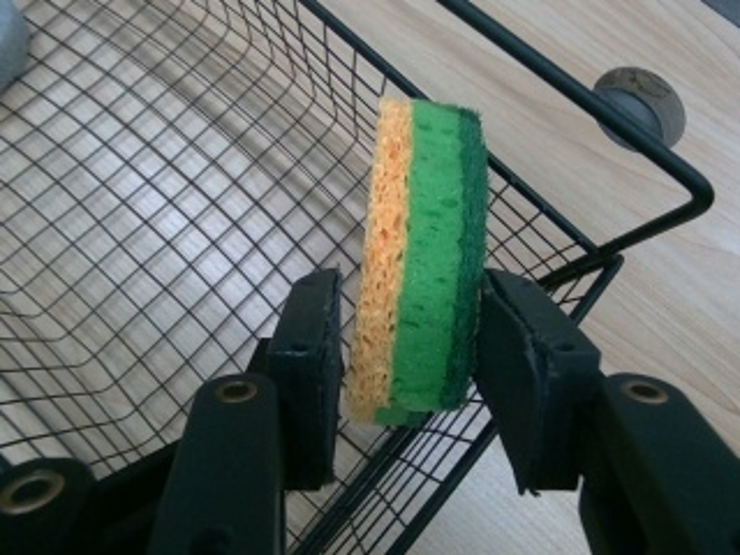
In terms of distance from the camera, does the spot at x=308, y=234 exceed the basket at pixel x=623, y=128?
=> Yes.
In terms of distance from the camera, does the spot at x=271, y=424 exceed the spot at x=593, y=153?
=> No.
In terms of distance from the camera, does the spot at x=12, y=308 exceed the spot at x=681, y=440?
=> Yes.
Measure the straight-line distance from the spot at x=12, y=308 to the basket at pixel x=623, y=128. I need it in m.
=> 0.214 meters.
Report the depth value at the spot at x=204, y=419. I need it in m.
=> 0.064 meters.
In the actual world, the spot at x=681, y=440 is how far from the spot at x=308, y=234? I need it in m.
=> 0.169 meters.
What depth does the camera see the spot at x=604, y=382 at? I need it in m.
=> 0.071 meters.
